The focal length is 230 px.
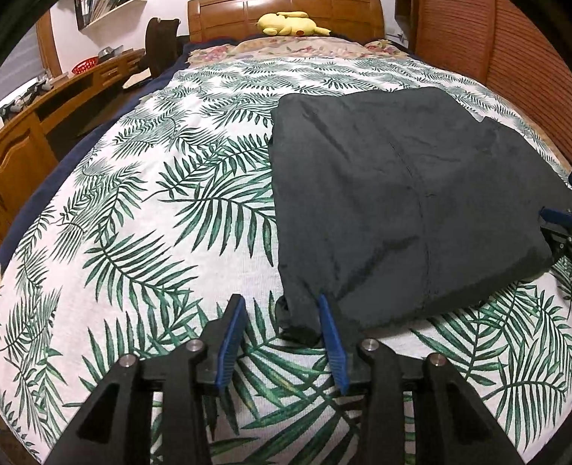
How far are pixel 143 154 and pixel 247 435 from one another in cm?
34.5

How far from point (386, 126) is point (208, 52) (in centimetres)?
137.8

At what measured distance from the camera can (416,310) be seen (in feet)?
0.339

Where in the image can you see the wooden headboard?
[286, 6]

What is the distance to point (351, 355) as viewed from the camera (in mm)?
71

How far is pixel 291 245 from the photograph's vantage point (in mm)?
129

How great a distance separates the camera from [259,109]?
32.6 cm

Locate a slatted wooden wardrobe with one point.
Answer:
(512,48)

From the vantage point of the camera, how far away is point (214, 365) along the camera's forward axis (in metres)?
0.064

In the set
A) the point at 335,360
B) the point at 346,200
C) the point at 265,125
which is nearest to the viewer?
the point at 335,360

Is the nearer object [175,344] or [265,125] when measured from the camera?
[175,344]

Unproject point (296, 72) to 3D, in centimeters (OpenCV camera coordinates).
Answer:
(2.9, -43.8, 52.1)

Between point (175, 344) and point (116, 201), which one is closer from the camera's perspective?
point (175, 344)

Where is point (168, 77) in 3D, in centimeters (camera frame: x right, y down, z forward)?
(-47.1, -63.2, 69.2)

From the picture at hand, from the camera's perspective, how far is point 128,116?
425 mm

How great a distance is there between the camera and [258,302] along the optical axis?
0.129 metres

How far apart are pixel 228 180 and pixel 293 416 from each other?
19.3 centimetres

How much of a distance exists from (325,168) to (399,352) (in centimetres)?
12.2

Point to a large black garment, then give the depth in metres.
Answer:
(399, 201), 0.131 metres

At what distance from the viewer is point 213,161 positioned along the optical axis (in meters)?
0.233
